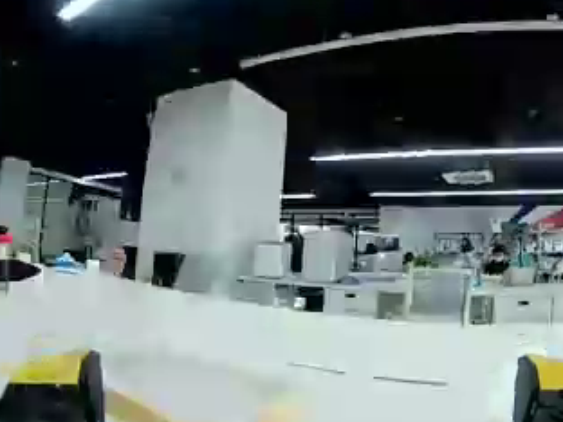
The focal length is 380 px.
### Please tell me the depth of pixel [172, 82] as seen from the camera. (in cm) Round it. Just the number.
306

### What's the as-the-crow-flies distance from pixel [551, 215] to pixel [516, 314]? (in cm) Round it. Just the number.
306

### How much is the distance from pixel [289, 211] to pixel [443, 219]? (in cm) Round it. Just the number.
198

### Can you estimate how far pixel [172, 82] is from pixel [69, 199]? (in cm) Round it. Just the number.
264

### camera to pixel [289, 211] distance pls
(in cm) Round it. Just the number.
502

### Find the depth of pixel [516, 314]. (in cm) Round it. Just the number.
217

